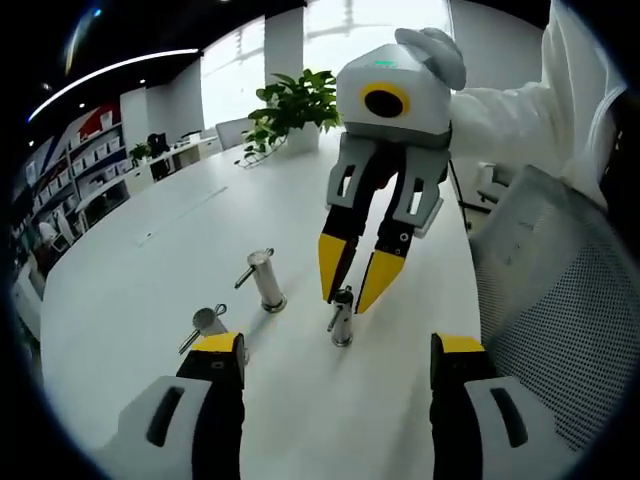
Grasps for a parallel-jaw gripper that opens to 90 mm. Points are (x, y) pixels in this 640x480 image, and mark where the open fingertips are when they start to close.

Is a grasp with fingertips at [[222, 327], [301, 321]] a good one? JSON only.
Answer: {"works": false, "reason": "misses"}

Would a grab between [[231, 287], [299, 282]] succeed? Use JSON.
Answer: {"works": true}

